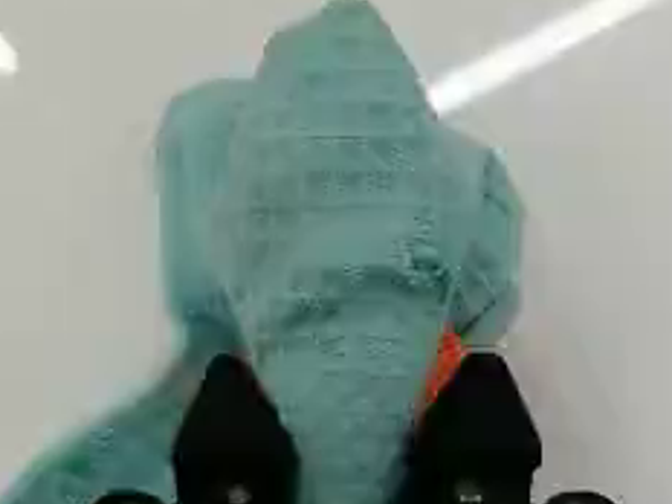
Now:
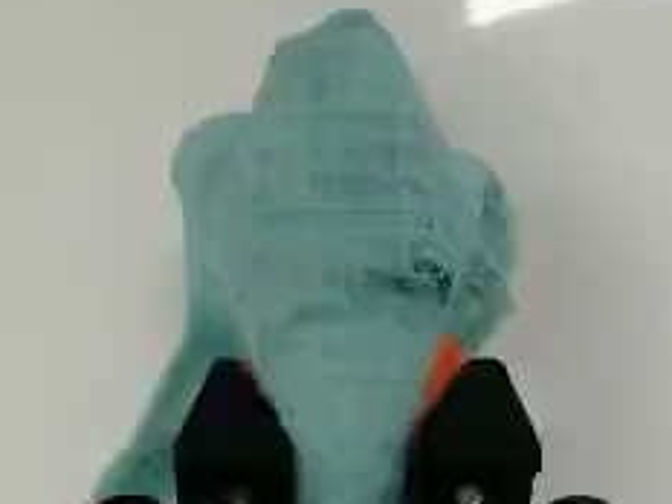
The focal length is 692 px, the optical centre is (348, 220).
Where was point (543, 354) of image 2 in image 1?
[121, 359]
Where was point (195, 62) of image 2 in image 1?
out of view
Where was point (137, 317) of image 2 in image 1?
out of view
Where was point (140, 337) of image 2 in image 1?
out of view
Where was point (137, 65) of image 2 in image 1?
out of view
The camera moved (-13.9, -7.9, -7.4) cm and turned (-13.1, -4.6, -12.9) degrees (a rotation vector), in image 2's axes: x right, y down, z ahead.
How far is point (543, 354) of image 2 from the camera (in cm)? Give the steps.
Match in image 1: (121, 359)
Lens distortion: small
Without the rotation = (121, 359) rotated by (13.1, 4.6, 12.9) degrees = (176, 153)
Parallax in x = 176 - 543 = -367 px
Pixels from centre = 176 - 348 = -172 px
Depth = (focal length * move right - pixels from centre * move ahead) / parallax = (692 * (-13.9) - (-172) * (-7.4)) / (-367) = (-9618.8 - 1272.8) / (-367) = -10891.6 / (-367) = 29.7 cm
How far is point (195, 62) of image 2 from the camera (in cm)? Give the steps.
Match in image 1: out of view, so can't triangulate
Depth by eye ≈ 32.3 cm
